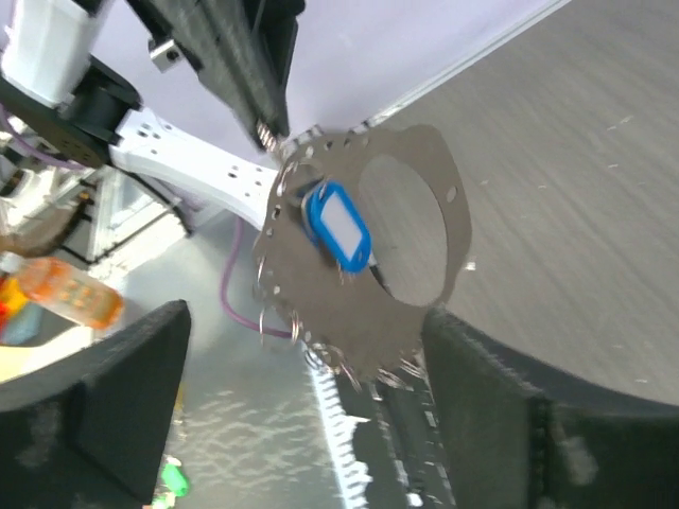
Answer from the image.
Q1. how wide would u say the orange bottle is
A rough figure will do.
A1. That'd be about 8 centimetres.

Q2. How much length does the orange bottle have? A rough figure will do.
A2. I'd put the orange bottle at 17 centimetres.

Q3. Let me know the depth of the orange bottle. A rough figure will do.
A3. Its depth is about 74 centimetres.

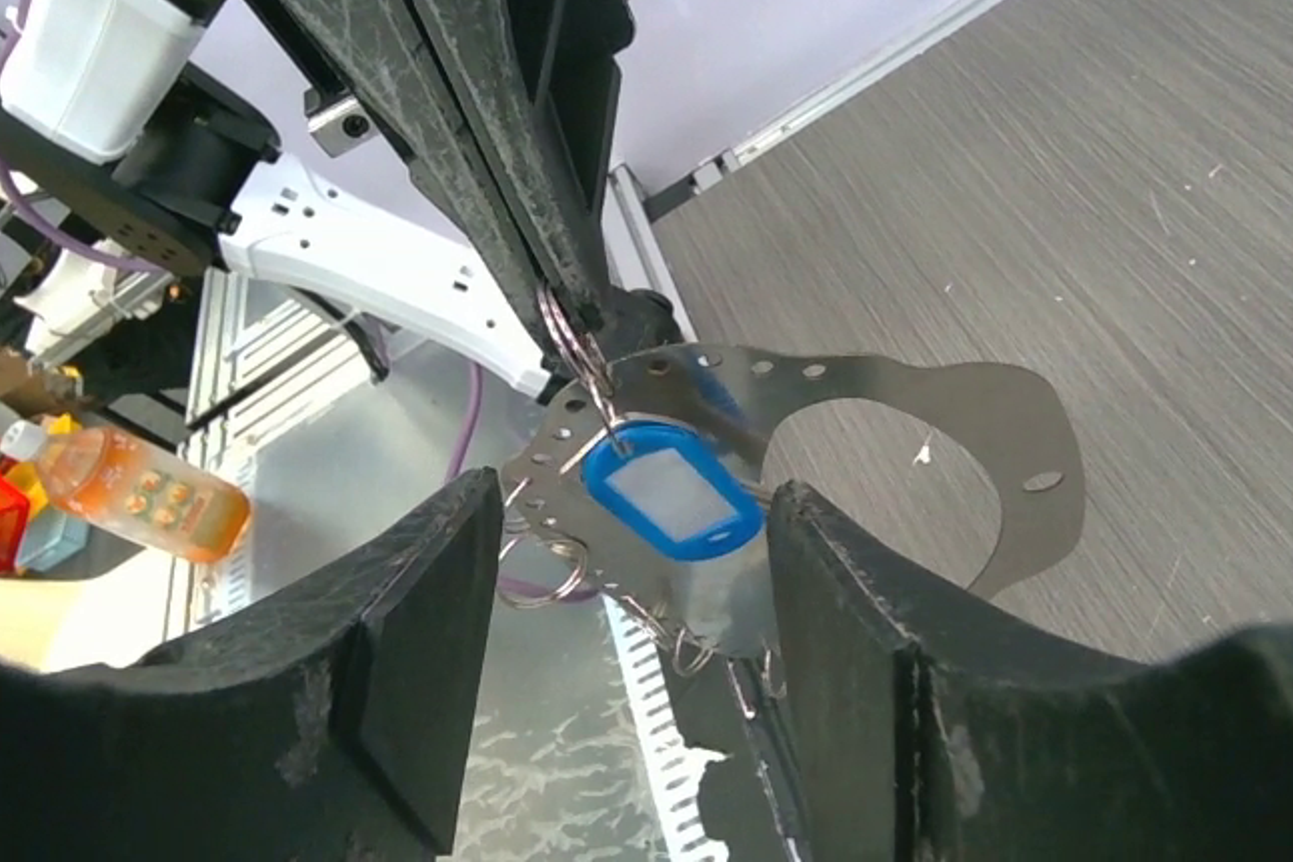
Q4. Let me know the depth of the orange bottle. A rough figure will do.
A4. Its depth is about 71 centimetres.

